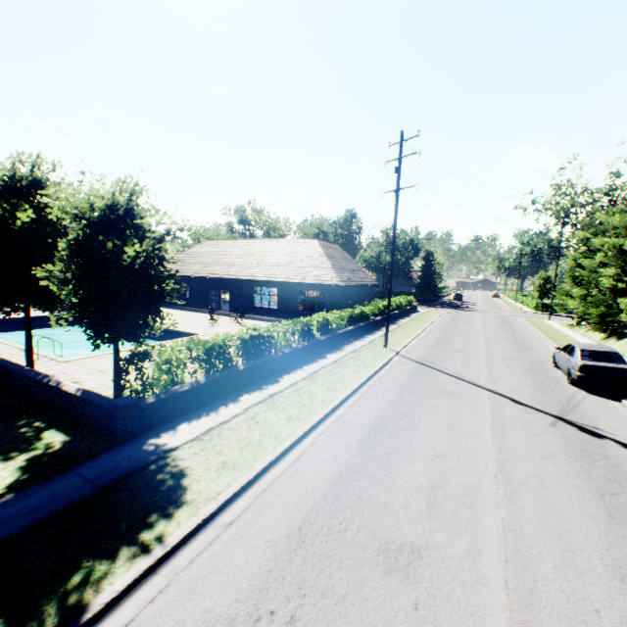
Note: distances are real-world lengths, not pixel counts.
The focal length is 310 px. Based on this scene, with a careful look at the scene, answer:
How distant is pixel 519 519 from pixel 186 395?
8.19m

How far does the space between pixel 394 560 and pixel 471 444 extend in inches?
178

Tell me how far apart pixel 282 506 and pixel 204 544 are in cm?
141

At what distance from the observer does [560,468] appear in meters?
7.23

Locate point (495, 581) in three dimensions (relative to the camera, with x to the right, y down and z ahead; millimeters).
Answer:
(2561, 3776, 4418)

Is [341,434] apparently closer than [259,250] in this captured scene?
Yes

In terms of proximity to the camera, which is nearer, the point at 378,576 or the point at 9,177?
the point at 378,576

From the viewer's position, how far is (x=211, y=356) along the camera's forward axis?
1057cm

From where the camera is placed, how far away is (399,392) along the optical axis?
11.6 metres

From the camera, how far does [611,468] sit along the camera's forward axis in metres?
7.34

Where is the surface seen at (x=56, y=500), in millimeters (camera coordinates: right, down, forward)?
(-4448, 3228, 5422)

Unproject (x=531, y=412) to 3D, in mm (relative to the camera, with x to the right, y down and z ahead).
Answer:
(7170, 3271, 10312)

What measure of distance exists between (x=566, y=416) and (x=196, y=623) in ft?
37.9

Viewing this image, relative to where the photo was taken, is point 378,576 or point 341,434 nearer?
point 378,576

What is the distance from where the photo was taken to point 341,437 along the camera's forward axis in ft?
26.9

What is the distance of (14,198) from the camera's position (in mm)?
10914

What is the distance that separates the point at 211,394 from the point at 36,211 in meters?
8.91

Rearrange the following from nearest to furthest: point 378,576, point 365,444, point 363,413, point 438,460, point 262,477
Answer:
point 378,576, point 262,477, point 438,460, point 365,444, point 363,413

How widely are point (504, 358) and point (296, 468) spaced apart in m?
15.7

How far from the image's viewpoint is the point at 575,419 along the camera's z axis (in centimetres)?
995

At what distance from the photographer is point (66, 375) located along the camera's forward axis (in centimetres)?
1169

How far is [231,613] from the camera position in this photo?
3852mm

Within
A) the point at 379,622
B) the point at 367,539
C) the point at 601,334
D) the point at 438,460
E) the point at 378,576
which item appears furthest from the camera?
the point at 601,334
